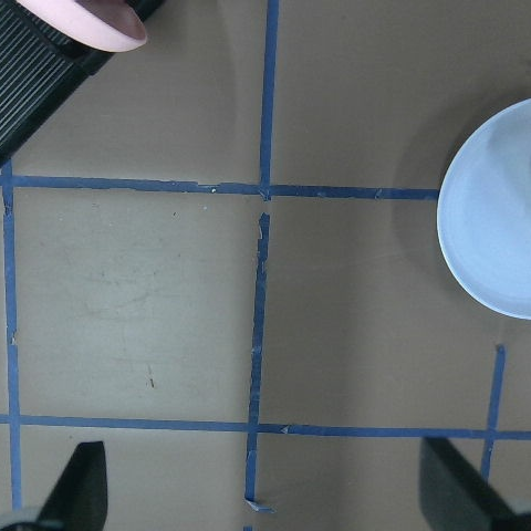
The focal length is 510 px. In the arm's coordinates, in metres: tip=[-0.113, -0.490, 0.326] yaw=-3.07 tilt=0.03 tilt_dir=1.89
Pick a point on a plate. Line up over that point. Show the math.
Plate: pixel (501, 231)
Spot straight below the gripper: (231, 279)
Offset right in the picture ≈ 0.253 m
Offset up in the picture ≈ 0.040 m
Picture right, in the arm's axes = (cos(yaw), sin(yaw)) = (cos(-3.07), sin(-3.07)) = (-0.997, -0.072)
Picture up, in the arm's axes = (-sin(yaw), cos(yaw)) = (0.072, -0.997)
Move = offset right × picture right + offset up × picture up = 0.253 × (-0.997, -0.072) + 0.040 × (0.072, -0.997) = (-0.249, -0.058) m
New position = tip + move = (-0.113, -0.490) + (-0.249, -0.058) = (-0.362, -0.548) m
Length of the move = √((-0.249)² + (-0.058)²) = 0.256 m
Lined up before moving (within 0.02 m)? 0.256 ≥ 0.02, so no
